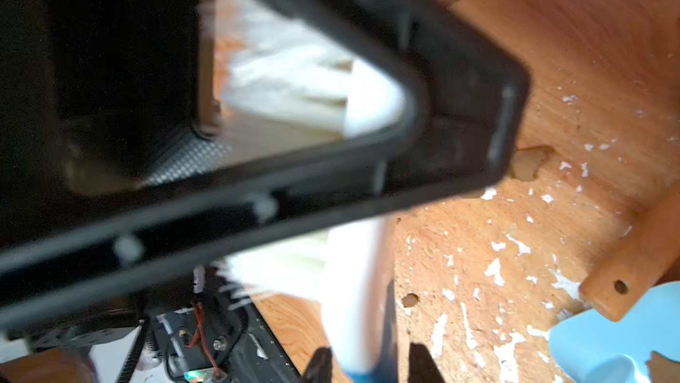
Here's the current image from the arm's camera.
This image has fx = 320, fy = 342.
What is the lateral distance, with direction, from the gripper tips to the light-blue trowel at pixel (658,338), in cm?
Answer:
Right 15.6 cm
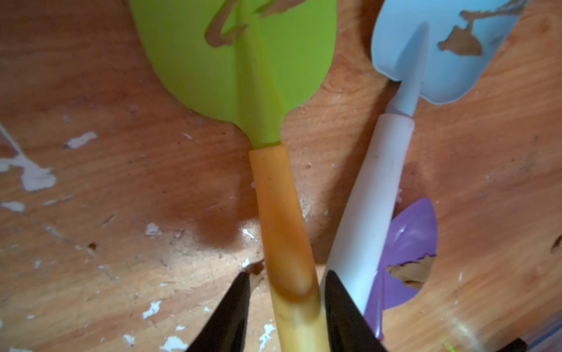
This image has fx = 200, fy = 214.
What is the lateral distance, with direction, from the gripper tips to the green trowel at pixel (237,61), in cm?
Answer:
Left 1.8 cm
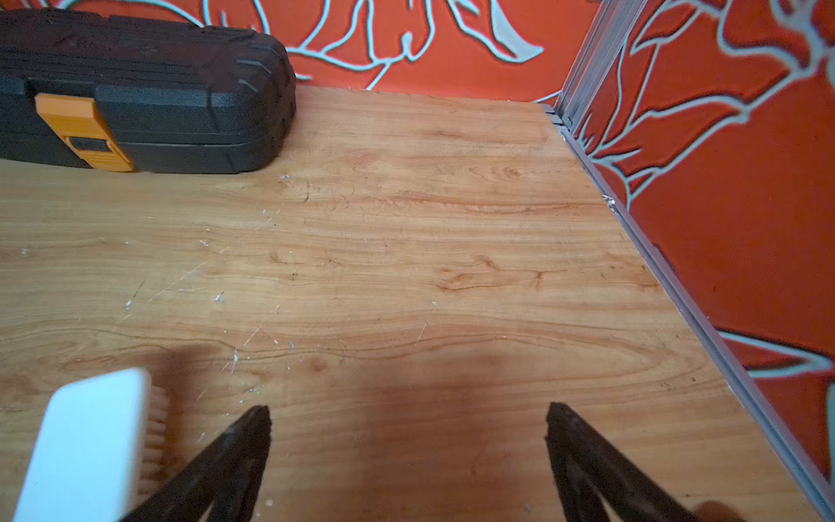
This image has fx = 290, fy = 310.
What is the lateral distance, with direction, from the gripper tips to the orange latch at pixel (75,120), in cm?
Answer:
Left 24.3 cm
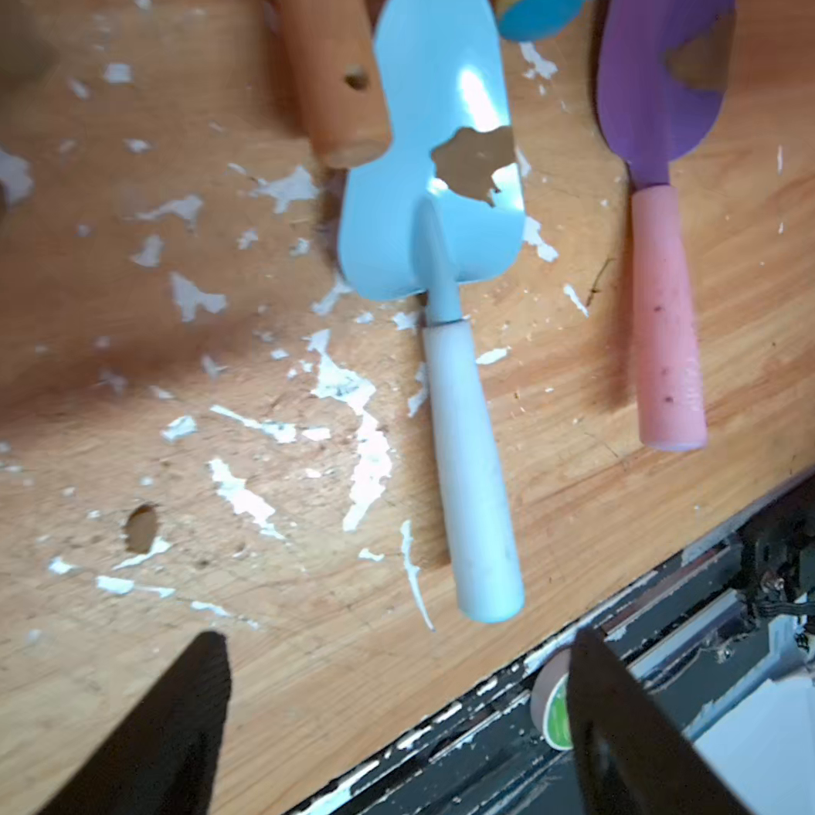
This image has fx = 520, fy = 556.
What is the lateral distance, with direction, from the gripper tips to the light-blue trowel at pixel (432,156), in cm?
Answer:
Right 1.4 cm
